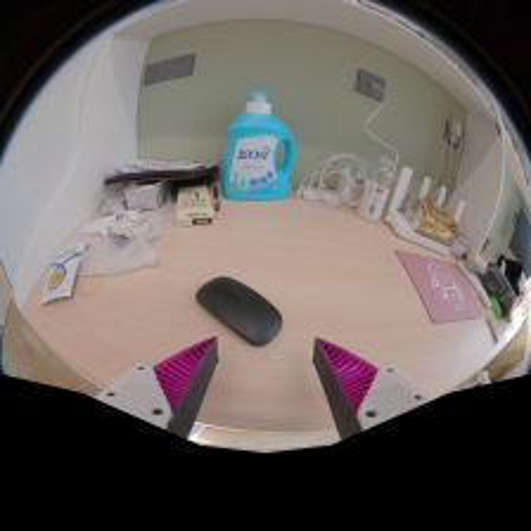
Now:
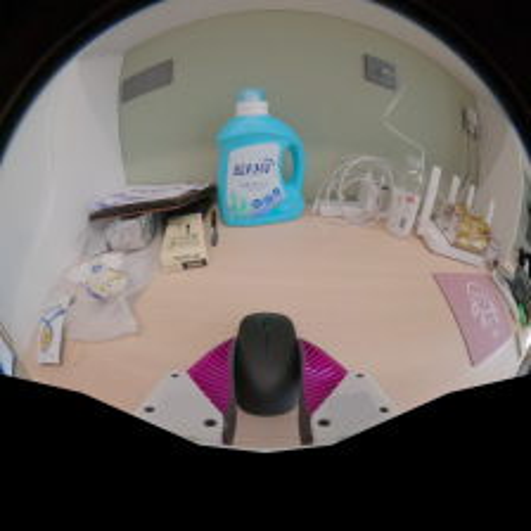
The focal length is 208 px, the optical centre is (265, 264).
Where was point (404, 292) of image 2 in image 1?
[366, 257]
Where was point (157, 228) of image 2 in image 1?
[167, 195]
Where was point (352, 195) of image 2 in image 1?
[331, 185]
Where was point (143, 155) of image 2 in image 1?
[157, 134]
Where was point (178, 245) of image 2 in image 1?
[190, 205]
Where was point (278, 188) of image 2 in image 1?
[271, 171]
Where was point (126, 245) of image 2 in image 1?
[142, 205]
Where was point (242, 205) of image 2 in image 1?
[242, 182]
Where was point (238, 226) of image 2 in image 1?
[236, 199]
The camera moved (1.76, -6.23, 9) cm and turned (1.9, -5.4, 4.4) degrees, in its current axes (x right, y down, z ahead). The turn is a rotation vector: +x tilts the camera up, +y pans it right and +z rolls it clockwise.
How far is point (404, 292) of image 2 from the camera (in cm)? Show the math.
Match in image 1: (366, 257)
Lens distortion: too large to triangulate
Estimated depth ≈ 26.7 cm
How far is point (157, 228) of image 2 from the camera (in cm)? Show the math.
Match in image 1: (167, 195)
Lens distortion: too large to triangulate
Estimated depth ≈ 38.8 cm
